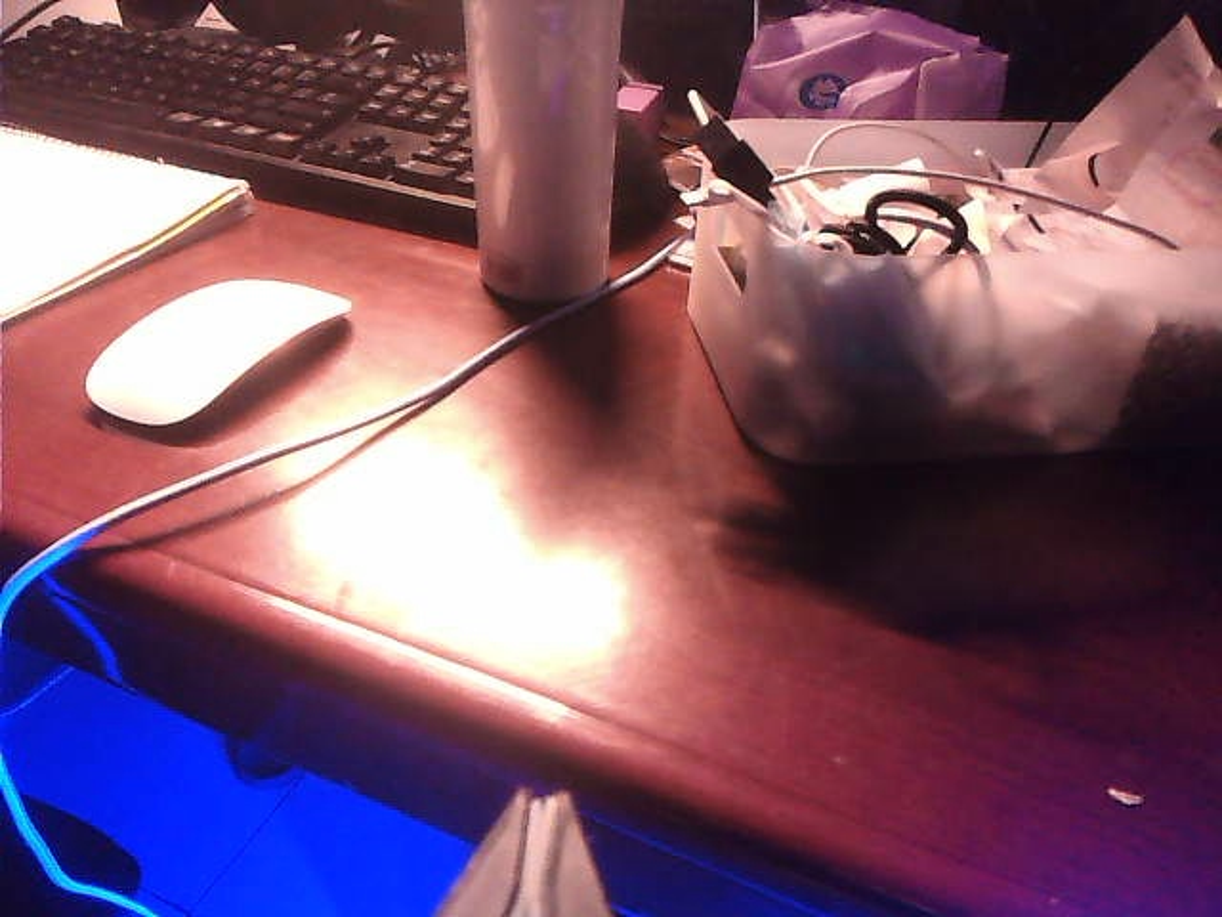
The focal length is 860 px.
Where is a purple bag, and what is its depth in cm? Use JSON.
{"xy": [846, 58], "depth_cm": 52.3}
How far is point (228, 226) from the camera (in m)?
0.472
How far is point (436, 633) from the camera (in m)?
0.254
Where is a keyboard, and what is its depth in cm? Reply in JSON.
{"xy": [358, 134], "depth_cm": 51.8}
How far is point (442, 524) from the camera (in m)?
0.293
